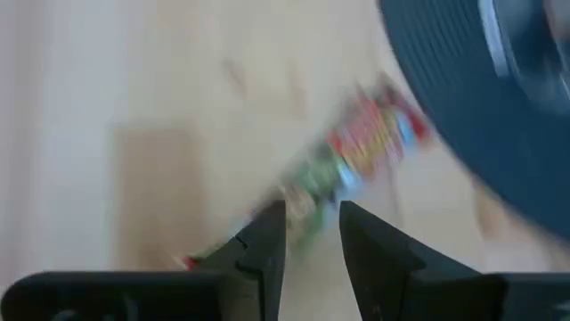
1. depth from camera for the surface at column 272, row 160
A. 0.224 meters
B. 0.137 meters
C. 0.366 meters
B
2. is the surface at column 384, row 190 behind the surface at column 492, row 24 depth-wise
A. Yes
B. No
B
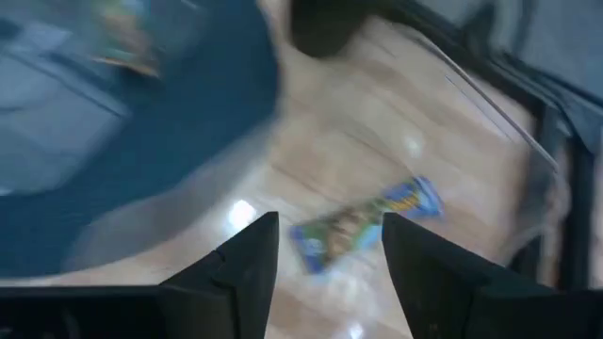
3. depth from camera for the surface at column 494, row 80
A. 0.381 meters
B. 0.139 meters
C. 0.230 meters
A
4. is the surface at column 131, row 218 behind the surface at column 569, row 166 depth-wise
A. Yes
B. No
B
